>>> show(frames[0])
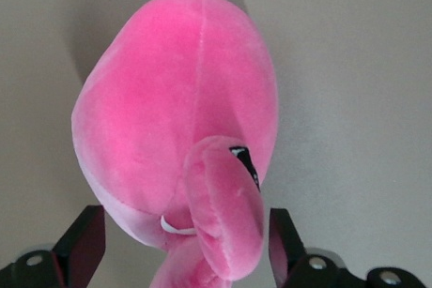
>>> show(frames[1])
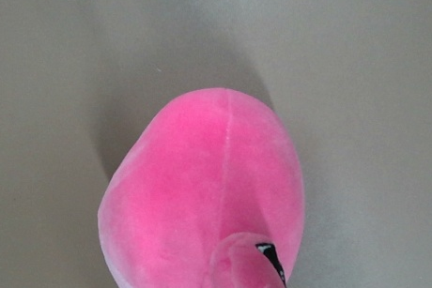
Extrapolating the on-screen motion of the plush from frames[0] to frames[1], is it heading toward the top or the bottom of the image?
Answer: the bottom
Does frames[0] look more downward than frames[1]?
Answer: yes
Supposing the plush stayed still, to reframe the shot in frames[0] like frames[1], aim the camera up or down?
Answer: up
